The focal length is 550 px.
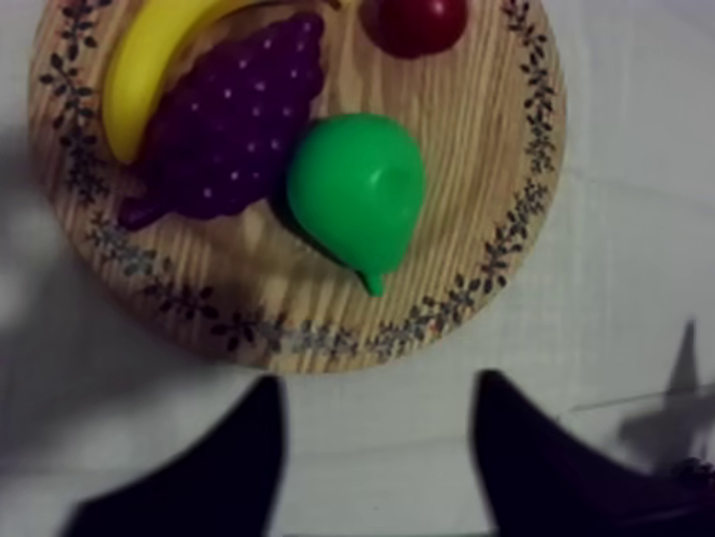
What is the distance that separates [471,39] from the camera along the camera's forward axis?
32.9 cm

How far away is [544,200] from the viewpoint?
347mm

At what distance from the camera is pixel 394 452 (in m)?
0.335

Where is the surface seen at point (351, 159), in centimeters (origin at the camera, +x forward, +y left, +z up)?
(25.1, 0.3, 5.0)

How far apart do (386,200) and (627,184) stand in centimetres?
24.5

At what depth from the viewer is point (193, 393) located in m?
0.290

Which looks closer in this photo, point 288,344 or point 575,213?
point 288,344

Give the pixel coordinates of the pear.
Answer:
(356, 190)

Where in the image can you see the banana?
(144, 66)

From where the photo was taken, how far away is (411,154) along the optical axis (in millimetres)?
260

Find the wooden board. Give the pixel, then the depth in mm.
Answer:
(483, 149), 337 mm

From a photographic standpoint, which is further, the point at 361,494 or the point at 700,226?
the point at 700,226

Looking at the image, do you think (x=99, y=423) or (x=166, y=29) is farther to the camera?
(x=99, y=423)

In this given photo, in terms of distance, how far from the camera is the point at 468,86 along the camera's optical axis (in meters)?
0.332

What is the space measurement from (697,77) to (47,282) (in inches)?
21.55

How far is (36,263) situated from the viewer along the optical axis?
256 millimetres

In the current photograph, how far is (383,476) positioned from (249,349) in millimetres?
124

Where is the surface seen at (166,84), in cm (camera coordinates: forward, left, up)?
(24.7, 9.3, 8.9)

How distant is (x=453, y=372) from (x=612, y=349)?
0.492ft

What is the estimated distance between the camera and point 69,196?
25.0 centimetres
